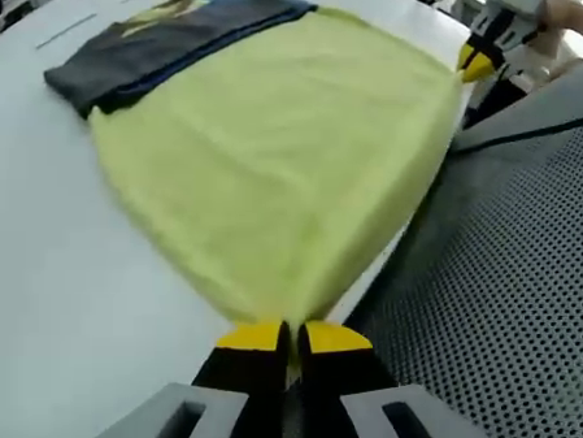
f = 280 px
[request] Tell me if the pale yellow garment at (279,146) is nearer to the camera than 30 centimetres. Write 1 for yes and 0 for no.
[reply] 1
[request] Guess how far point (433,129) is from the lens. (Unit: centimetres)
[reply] Approximately 19.9 centimetres.
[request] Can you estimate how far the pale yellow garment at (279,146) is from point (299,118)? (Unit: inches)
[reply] roughly 1.2 inches
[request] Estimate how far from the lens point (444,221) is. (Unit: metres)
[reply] I'd estimate 0.159 metres.
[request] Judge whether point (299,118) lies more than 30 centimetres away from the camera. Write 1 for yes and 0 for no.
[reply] 0
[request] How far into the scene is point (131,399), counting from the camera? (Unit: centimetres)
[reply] 9.5 centimetres, roughly.
